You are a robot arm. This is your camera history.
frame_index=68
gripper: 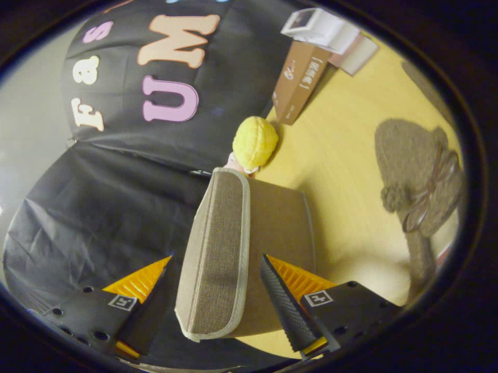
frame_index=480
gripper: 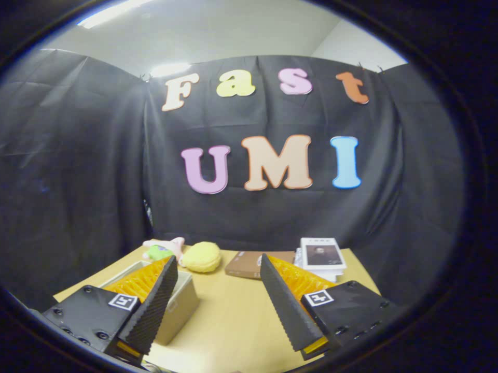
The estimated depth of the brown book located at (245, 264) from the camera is 62.6 cm.
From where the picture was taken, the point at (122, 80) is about 67.1 cm away.
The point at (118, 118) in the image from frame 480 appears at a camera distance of 72.6 cm.
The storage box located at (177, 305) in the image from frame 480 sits 28.8 cm from the camera.
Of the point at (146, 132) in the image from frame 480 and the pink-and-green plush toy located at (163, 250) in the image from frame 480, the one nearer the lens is the pink-and-green plush toy located at (163, 250) in the image from frame 480.
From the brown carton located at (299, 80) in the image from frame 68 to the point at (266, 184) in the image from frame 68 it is 27.7 cm.
